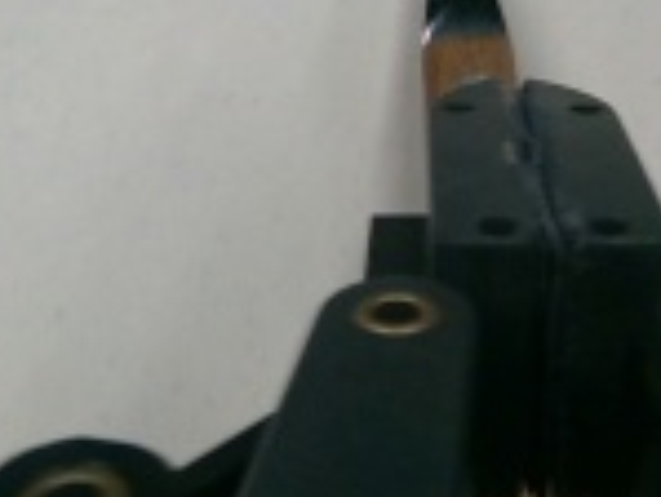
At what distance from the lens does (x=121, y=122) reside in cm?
16.1

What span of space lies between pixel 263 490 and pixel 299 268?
0.275 feet

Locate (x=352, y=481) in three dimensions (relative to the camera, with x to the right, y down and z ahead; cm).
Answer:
(0.2, 1.4, 6.1)

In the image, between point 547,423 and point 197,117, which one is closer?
point 547,423

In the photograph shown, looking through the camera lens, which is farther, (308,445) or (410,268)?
(410,268)

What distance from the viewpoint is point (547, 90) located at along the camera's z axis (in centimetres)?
10.6

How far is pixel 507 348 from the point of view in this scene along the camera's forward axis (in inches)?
3.26

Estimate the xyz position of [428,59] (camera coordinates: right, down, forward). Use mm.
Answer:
(15, -29, 146)

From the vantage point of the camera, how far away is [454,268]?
0.265ft

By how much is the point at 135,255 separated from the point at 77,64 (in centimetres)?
4.0

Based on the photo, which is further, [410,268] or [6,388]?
[6,388]

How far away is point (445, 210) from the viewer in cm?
8.5

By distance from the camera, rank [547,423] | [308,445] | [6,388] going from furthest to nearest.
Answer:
[6,388]
[547,423]
[308,445]

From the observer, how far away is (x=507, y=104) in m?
0.103

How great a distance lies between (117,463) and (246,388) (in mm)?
68

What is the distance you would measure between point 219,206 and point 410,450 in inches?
3.65

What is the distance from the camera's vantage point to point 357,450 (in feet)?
0.207

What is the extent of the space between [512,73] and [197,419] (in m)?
0.066

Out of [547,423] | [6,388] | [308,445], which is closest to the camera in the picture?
[308,445]

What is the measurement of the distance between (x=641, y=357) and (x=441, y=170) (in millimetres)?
25

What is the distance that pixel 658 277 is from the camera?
0.079 m

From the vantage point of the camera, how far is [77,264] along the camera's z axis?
149 millimetres

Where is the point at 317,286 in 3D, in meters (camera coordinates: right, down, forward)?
(-0.001, 0.005, 0.142)
